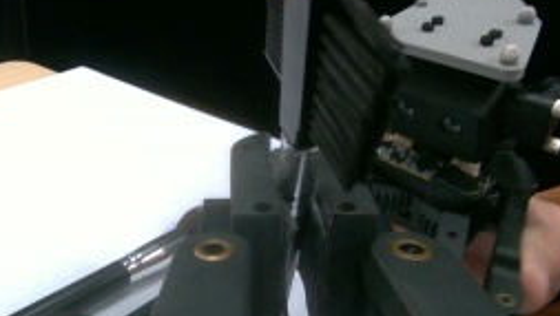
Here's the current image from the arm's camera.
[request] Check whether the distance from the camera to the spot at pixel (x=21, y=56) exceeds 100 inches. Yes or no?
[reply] No.
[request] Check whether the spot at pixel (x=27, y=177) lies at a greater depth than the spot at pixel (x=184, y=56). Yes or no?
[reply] No.
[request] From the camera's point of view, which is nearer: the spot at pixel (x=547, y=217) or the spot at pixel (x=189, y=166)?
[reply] The spot at pixel (x=547, y=217) is in front.
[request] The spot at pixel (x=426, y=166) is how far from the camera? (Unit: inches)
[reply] 8.1 inches, roughly.
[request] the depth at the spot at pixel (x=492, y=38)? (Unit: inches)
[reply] Looks like 7.1 inches.
